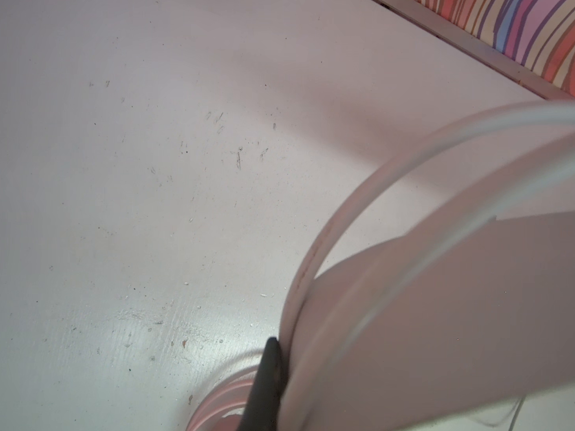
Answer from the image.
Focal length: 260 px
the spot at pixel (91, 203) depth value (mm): 257
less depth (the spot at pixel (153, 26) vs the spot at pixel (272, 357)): spot at pixel (272, 357)
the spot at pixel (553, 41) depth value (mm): 324
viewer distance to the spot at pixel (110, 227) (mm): 264
